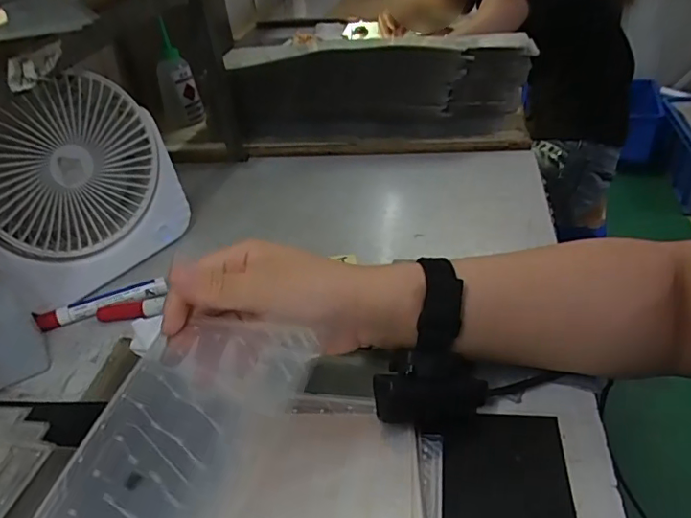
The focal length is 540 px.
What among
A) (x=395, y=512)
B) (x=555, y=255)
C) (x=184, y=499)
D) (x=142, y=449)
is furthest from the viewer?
(x=555, y=255)

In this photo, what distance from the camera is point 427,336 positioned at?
0.349 metres

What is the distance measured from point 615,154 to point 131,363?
1.105m

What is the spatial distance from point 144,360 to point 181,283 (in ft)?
0.168

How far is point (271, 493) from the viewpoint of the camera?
31.0cm

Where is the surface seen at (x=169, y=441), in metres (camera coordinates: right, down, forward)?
(-0.085, 0.088, 0.258)

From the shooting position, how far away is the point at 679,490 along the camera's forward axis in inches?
26.99

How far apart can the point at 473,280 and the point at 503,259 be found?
1.33 inches

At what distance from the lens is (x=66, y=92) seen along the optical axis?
0.452 metres

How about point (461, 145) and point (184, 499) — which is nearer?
point (184, 499)

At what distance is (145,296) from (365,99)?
40.4 centimetres

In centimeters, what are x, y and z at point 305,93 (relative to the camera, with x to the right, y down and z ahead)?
(-5.7, -23.6, 76.2)

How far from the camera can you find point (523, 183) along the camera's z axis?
613 millimetres

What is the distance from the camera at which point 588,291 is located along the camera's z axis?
0.352m

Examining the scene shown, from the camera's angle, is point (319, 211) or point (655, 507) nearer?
point (319, 211)

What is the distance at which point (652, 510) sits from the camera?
69.2 cm

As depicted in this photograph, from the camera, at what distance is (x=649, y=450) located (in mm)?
695

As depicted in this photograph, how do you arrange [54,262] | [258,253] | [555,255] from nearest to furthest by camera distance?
[258,253] < [555,255] < [54,262]

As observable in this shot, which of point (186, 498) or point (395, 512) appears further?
point (395, 512)

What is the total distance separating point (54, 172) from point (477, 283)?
377mm

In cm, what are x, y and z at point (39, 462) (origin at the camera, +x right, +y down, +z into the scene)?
(-19.8, 13.2, 34.7)

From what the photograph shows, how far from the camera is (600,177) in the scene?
45.77 inches

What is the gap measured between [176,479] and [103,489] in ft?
0.127
